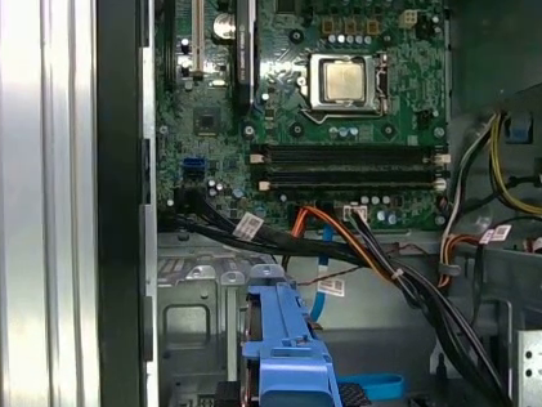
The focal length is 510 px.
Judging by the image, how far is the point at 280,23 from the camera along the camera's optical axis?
411 millimetres

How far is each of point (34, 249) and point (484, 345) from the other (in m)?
0.359

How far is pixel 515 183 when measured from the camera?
0.442 m

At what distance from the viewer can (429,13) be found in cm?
42.7

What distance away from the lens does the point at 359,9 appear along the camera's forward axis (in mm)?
418

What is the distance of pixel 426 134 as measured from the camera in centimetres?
42.6

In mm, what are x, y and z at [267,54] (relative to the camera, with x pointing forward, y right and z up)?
(409, -3, 118)

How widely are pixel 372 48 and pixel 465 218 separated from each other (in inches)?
6.39

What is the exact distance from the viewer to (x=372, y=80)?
41.8 centimetres

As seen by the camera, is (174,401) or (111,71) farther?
(174,401)

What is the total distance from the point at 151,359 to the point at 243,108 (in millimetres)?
180

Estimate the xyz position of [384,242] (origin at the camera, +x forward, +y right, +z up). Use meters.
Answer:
(0.428, 0.094, -0.033)

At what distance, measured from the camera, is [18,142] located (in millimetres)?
399

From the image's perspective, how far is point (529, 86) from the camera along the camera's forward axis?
33.3cm

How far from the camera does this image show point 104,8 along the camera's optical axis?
0.782 feet

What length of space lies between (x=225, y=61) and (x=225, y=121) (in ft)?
0.156

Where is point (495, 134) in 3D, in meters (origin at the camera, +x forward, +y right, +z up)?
(0.413, 0.179, 0.055)

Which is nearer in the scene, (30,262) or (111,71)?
(111,71)

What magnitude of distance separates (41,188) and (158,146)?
0.101 metres

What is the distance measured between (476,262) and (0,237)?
361 mm

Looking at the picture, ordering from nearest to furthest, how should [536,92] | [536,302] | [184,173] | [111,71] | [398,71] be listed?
[111,71]
[536,302]
[536,92]
[184,173]
[398,71]

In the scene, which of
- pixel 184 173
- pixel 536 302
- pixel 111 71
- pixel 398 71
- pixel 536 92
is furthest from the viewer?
pixel 398 71

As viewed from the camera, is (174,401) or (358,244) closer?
(358,244)
